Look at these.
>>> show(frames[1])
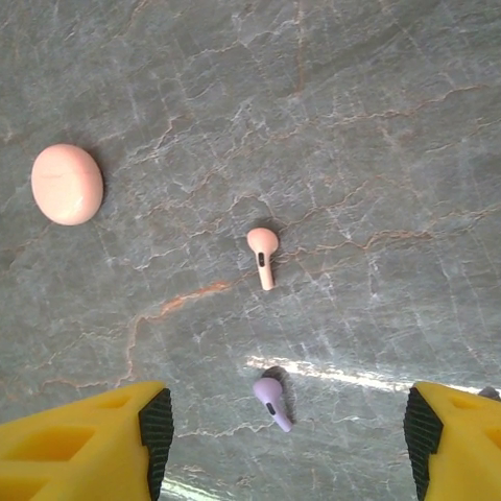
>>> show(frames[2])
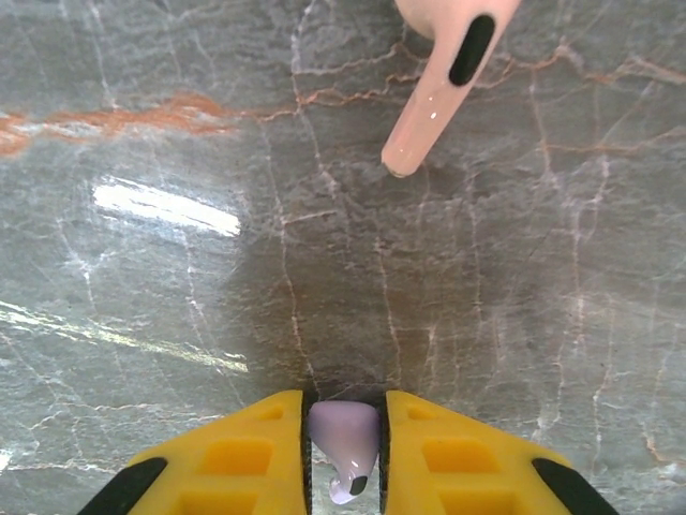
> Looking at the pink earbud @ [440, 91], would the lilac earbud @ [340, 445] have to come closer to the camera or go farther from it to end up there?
closer
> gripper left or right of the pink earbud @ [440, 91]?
left
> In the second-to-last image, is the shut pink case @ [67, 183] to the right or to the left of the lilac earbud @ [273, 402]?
left
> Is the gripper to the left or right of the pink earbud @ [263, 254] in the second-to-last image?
right
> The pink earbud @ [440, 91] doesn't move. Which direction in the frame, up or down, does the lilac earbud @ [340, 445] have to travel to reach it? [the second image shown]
up
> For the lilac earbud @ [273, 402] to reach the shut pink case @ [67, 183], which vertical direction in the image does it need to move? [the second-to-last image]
up
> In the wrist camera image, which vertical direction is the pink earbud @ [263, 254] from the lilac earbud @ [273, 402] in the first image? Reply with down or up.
up
